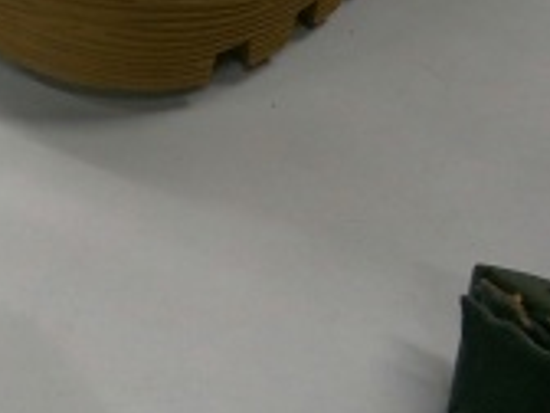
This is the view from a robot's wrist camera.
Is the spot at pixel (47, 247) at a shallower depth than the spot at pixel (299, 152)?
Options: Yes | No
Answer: Yes
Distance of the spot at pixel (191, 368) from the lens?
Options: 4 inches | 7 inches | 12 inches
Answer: 4 inches
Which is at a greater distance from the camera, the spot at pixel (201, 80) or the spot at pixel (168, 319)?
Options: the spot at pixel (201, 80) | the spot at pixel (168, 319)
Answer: the spot at pixel (201, 80)
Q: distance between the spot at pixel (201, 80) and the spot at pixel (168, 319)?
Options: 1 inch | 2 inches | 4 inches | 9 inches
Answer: 2 inches
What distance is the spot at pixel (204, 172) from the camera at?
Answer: 5 inches.
